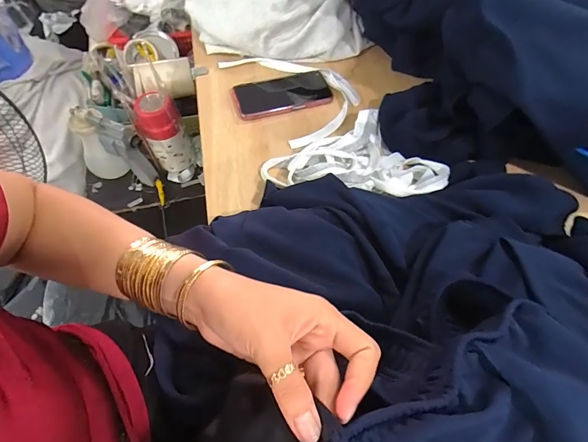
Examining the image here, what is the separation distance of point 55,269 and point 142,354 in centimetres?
18.1

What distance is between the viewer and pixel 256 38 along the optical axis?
594 millimetres

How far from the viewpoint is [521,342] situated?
23.7cm

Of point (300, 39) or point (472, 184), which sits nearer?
point (472, 184)

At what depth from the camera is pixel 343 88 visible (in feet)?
1.978

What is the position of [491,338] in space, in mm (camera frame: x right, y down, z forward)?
(128, 76, 226)

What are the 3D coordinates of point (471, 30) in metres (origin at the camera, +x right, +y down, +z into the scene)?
(0.229, -0.245, 0.452)

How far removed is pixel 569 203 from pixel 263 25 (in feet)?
1.704

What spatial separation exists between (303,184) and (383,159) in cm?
13.9

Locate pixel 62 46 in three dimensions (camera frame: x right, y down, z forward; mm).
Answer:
(-934, -703, 1416)

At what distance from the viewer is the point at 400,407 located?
0.189m

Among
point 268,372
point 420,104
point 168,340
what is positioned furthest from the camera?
point 420,104

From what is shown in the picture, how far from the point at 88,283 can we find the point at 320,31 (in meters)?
0.524

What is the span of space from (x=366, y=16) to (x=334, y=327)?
1.646 feet

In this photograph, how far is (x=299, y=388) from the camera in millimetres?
193

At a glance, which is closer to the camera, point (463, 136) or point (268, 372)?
point (268, 372)

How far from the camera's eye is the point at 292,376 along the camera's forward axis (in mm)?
194

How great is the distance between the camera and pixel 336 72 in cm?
63.3

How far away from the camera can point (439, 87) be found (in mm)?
533

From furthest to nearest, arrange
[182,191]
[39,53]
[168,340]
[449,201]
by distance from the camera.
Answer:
1. [39,53]
2. [182,191]
3. [449,201]
4. [168,340]

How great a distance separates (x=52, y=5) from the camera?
1.985m

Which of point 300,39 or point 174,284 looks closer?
point 174,284

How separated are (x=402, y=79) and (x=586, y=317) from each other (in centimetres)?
47.7
